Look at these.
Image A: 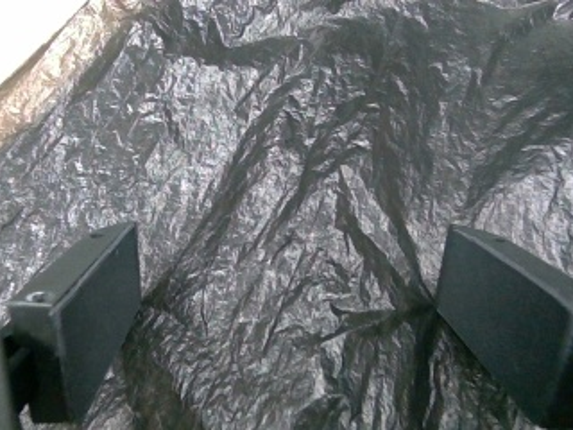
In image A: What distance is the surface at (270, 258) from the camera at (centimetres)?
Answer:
Around 11 cm
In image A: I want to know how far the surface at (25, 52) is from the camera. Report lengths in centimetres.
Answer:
Around 14 cm
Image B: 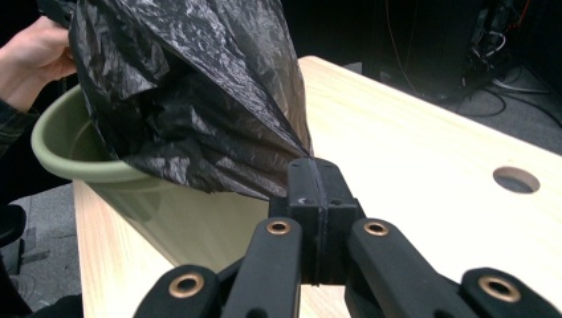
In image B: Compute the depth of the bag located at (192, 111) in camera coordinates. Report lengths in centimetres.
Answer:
Around 15 cm
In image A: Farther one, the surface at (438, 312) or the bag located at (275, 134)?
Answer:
The bag located at (275, 134)
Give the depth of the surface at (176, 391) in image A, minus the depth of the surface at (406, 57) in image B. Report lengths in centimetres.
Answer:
-149 cm
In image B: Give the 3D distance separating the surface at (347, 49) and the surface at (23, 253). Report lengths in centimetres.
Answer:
Around 186 cm
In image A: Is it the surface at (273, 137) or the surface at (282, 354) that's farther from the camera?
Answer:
The surface at (273, 137)
